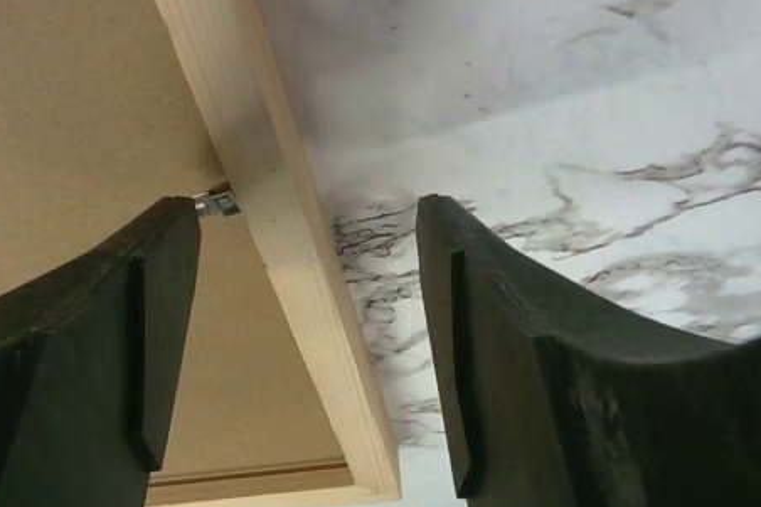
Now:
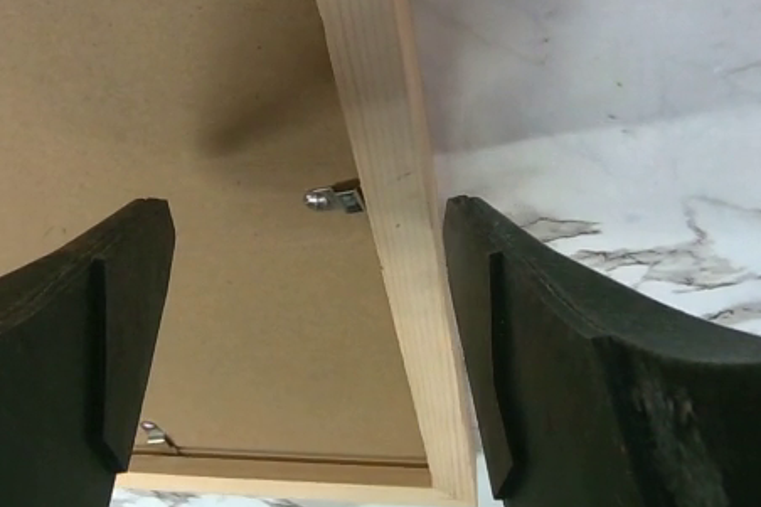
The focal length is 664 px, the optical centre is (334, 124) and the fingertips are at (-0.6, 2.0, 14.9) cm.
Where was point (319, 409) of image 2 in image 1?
[229, 424]
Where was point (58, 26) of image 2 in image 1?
out of view
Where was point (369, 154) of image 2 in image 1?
[233, 153]
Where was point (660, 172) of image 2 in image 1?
[520, 145]
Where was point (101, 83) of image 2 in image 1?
out of view
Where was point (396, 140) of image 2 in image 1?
[258, 137]
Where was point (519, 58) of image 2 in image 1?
[372, 46]
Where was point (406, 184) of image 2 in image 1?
[274, 179]
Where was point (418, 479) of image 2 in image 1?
[340, 479]
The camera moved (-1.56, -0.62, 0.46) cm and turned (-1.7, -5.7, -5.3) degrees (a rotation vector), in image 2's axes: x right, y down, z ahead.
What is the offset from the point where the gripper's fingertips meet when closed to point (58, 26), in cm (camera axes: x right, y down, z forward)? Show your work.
Same point in image 1: out of view, so can't triangulate
Depth ~ 15.3 cm
Right of the camera = (x - centre x) * depth / focal length = (58 - 334) * 15.3 / 664 = -6.4 cm
Down from the camera = (y - centre y) * depth / focal length = (26 - 124) * 15.3 / 664 = -2.3 cm
Offset = (right, down, depth) - fingertips = (-6.4, -2.3, 15.3) - (-0.6, 2.0, 14.9) = (-5.8, -4.3, 0.4) cm
Between the fingers? no
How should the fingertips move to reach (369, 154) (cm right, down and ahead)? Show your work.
Same point in image 1: (233, 153)
Lens distortion: small
With the camera's turn undone = (233, 153) rotated by (1.7, 5.7, 5.3) degrees = (298, 127)
Disparity in x = 298 - 369 = -71 px
Pixels from centre = 298 - 334 = -36 px
Depth = (focal length * move right - pixels from centre * move ahead) / disparity = (664 * (-1.56) - (-36) * 0.46) / (-71) = (-1035.84 - (-16.56)) / (-71) = -1019.28 / (-71) = 14.4 cm
Right of the camera = (x - centre x) * depth / focal length = (369 - 334) * 14.4 / 664 = 0.8 cm
Down from the camera = (y - centre y) * depth / focal length = (154 - 124) * 14.4 / 664 = 0.7 cm
Offset = (right, down, depth) - fingertips = (0.8, 0.7, 14.4) - (-0.6, 2.0, 14.9) = (1.4, -1.3, -0.5) cm
Between the fingers? maybe
